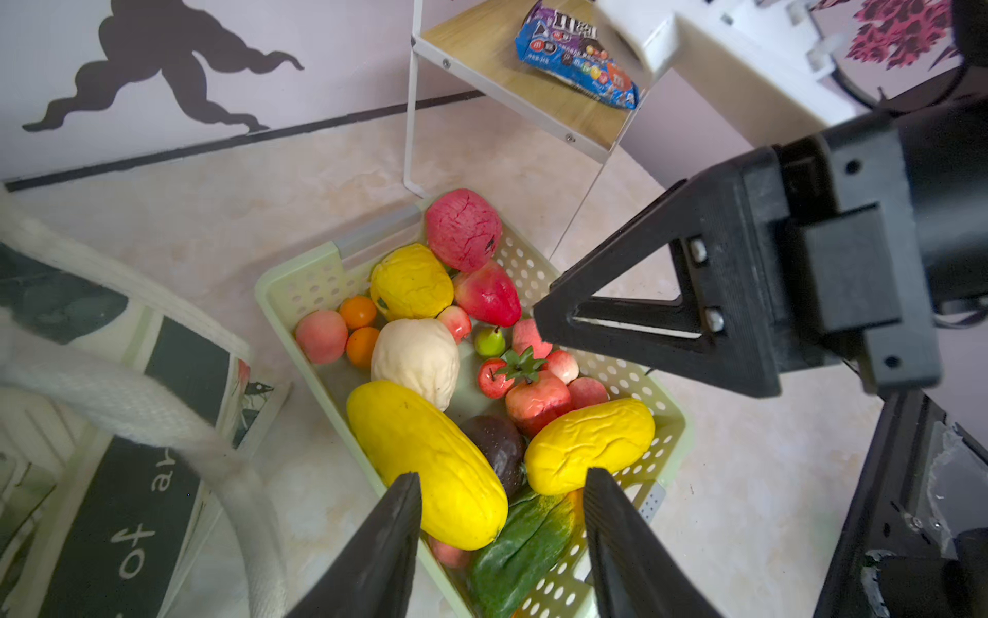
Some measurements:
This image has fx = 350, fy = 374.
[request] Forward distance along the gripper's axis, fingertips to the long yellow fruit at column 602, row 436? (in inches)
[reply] The along-axis distance from the fingertips to the long yellow fruit at column 602, row 436 works out to 4.8in.
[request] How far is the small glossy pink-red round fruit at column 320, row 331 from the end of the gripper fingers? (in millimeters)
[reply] Measured at the fingertips, my distance to the small glossy pink-red round fruit at column 320, row 331 is 241mm.
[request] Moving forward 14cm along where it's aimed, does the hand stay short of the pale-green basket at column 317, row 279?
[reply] yep
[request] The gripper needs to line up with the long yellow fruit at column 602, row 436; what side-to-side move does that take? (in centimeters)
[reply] Laterally, the long yellow fruit at column 602, row 436 lies away from the gripper tips by 7.8cm right.
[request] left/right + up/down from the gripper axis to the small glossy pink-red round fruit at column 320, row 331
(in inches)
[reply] Aligning the claw with the small glossy pink-red round fruit at column 320, row 331 in the end effector's frame takes 5.7in left and 2.6in down.
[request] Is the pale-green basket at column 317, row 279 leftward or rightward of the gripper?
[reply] To bring the tool in line with the pale-green basket at column 317, row 279, nudge it left.
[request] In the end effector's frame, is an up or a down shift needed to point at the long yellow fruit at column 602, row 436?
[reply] In the gripper's own frame, the vertical direction toward the long yellow fruit at column 602, row 436 is down.
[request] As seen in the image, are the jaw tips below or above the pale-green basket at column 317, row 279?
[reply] In the image, the jaw tips are below the pale-green basket at column 317, row 279.
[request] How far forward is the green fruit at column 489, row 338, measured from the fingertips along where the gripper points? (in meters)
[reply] Ignoring sideways offset, the green fruit at column 489, row 338 is ahead of the fingertips along the tool axis by 0.218m.
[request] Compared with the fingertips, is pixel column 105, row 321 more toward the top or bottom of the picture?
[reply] Pixel column 105, row 321 is closer to the top edge than the fingertips.
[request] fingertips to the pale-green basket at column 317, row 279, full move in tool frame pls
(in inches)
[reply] The fingertips will meet the pale-green basket at column 317, row 279 after a gripper-frame move of 5.7in left, 1.1in down and 7.6in forward.
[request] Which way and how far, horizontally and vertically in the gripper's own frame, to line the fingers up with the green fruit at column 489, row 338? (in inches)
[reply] The sideways and vertical offset from the gripper's axis to the green fruit at column 489, row 338 is 0.3in left and 3.8in down.
